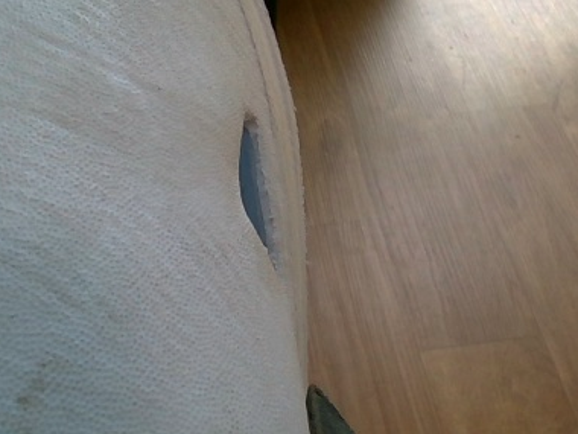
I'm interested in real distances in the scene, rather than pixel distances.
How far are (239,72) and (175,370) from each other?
50 millimetres

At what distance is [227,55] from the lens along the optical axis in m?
0.093

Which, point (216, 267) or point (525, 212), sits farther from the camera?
point (525, 212)

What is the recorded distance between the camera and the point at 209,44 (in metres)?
0.089

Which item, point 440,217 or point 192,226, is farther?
point 440,217

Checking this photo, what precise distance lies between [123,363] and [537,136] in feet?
2.257

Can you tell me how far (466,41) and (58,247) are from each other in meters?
0.771

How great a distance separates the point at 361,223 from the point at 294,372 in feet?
1.734

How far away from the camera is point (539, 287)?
0.574 metres

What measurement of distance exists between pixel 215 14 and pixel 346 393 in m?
0.453

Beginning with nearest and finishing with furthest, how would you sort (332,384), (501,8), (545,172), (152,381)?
(152,381), (332,384), (545,172), (501,8)

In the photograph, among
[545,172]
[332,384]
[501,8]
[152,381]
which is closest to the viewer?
[152,381]

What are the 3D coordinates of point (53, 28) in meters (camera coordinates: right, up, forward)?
(-0.028, 0.022, 0.071)

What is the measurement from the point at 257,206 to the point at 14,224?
0.037m

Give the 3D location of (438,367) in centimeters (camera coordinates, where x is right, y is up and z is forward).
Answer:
(12.9, -13.0, 52.4)

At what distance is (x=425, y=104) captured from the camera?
698 mm

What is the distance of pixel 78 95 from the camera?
0.069 metres

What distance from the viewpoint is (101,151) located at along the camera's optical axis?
6.7 centimetres

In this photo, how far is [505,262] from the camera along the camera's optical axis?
587 millimetres

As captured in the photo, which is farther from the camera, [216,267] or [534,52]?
[534,52]

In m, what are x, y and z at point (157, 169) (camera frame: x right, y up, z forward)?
(-0.015, 0.005, 0.071)

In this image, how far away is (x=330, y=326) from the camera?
54.1 cm

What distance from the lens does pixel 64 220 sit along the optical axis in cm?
6.1
